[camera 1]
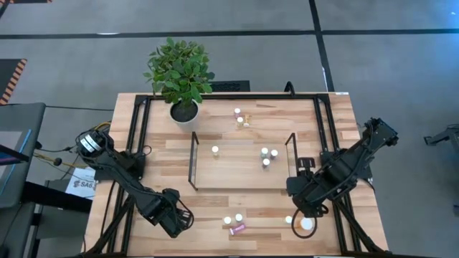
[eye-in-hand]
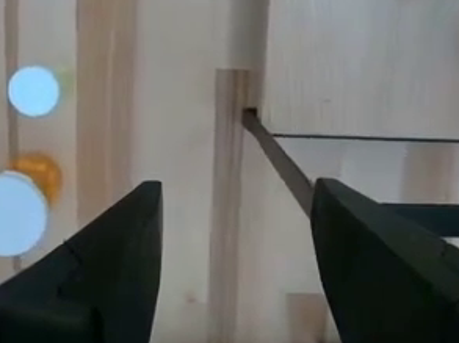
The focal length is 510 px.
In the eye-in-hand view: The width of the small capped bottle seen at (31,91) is 0.027 m.
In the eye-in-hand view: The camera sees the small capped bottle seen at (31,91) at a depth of 0.262 m.
